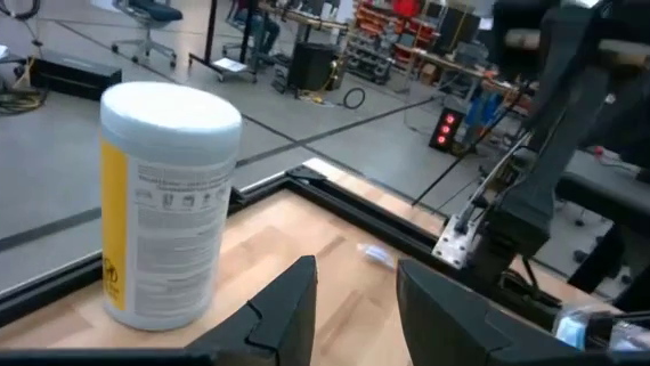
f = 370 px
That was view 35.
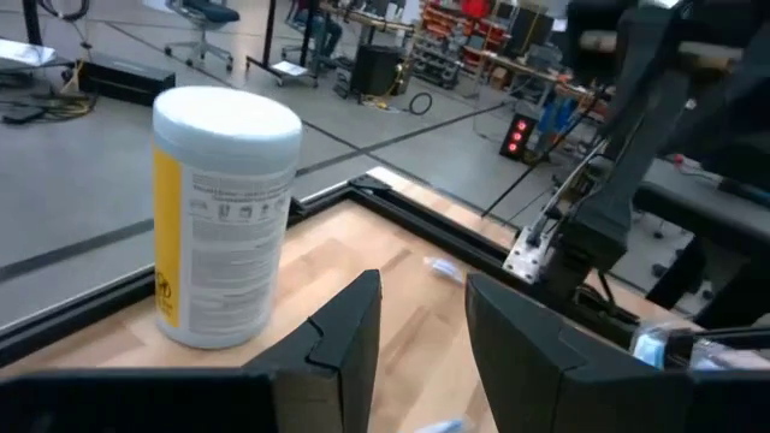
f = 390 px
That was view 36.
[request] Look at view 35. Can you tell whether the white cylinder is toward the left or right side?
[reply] Left
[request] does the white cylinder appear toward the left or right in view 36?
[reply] Left
